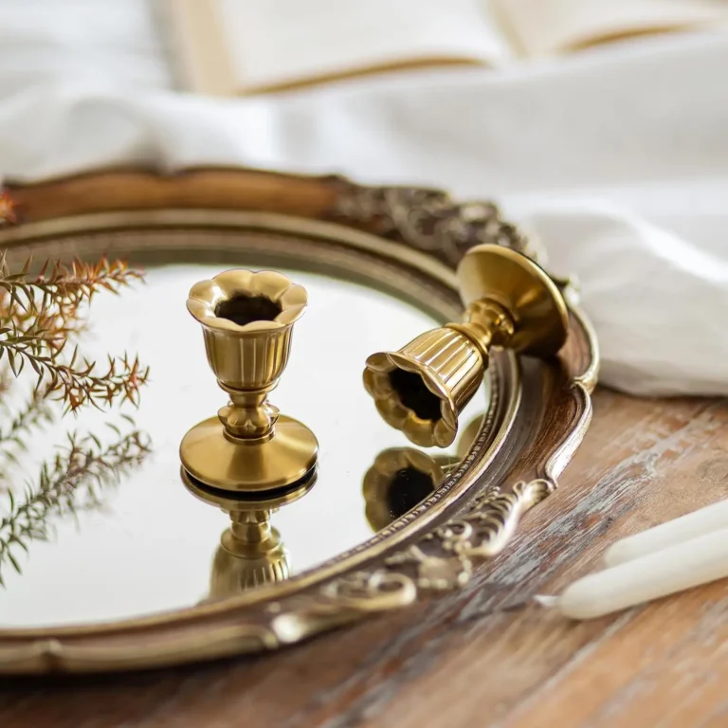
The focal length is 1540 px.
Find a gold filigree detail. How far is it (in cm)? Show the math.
Pixel: (417, 563)
Edges: (281, 637), (554, 489)
Apparent span = √((554 − 281)² + (637 − 489)²) = 311 px
Real span ≈ 8.5 cm
Depth = focal length × real span / apparent span = 1540 × 8.5 / 311 = 42.1 cm
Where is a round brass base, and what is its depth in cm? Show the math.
Pixel: (248, 457)
Edges: (180, 458), (317, 456)
Apparent span = √((317 − 180)² + (458 − 456)²) = 137 px
Real span ≈ 4.3 cm
Depth = focal length × real span / apparent span = 1540 × 4.3 / 137 = 48.3 cm
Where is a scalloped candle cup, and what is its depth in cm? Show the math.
Pixel: (247, 324)
Edges: (246, 270), (248, 389)
Apparent span = √((248 − 246)² + (389 − 270)²) = 119 px
Real span ≈ 3.6 cm
Depth = focal length × real span / apparent span = 1540 × 3.6 / 119 = 46.6 cm
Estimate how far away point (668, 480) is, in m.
0.511
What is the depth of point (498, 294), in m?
0.526
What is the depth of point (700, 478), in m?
0.511
